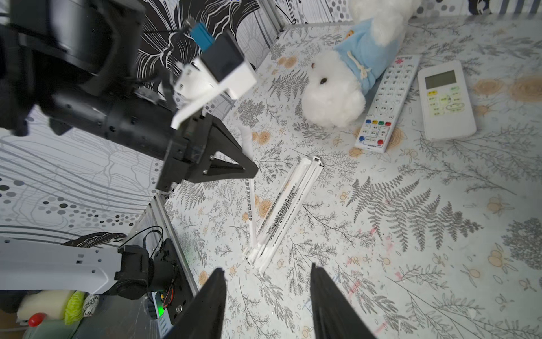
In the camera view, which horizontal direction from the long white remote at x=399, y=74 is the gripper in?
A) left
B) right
A

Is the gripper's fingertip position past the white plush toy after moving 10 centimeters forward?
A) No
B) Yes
A

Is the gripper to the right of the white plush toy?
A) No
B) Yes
A

